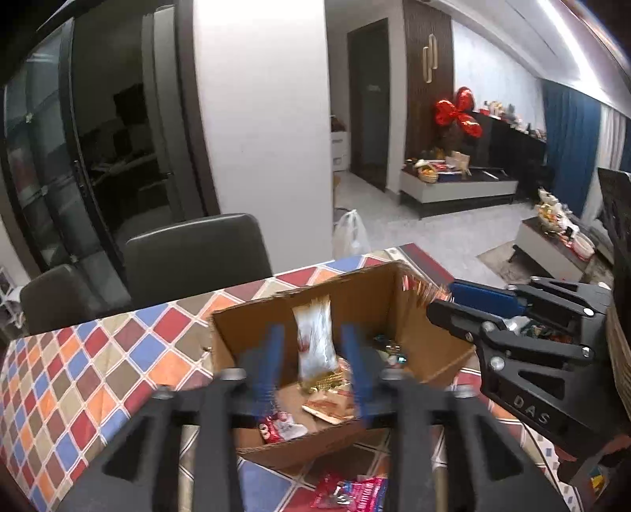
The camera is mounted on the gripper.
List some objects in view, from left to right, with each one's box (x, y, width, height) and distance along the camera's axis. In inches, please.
1. black chair: [124, 213, 148, 95]; 19.7 in
2. brown cardboard box: [211, 262, 263, 207]; 12.0 in
3. red snack packet: [258, 416, 26, 28]; 9.0 in
4. red snack packet: [272, 411, 36, 30]; 9.8 in
5. brown snack packet: [302, 384, 53, 40]; 10.4 in
6. white plastic bag: [333, 210, 37, 50]; 59.2 in
7. gray coffee table: [400, 165, 118, 53]; 79.4 in
8. red balloon: [435, 99, 24, 27]; 67.0 in
9. red balloon: [455, 87, 20, 24]; 66.0 in
10. red balloon: [457, 113, 25, 25]; 64.5 in

